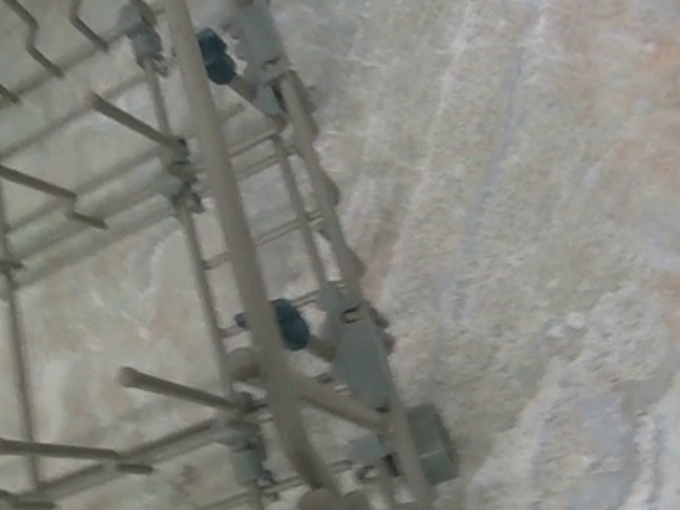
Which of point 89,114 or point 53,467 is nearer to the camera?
point 53,467

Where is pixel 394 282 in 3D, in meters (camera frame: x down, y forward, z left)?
(0.011, 0.275, -0.020)

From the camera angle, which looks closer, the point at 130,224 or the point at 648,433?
the point at 648,433

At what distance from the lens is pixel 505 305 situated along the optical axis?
0.848ft

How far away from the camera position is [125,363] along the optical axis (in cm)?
30.2

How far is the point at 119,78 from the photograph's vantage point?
35.1cm

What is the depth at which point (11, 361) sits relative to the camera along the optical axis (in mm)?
323

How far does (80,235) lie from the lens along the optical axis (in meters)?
0.333

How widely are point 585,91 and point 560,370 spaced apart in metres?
0.107

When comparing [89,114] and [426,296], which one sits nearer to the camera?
[426,296]

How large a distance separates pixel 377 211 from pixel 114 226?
0.127 meters

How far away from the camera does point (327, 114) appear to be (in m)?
0.312

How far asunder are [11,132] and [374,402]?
0.283 metres

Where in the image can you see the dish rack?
(226, 233)

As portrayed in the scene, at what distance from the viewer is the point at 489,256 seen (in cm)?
26.7

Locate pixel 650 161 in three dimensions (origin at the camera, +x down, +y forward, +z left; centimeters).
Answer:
(-3.3, 26.0, -10.9)

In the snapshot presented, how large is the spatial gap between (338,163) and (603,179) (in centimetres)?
10.4

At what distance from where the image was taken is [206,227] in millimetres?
311
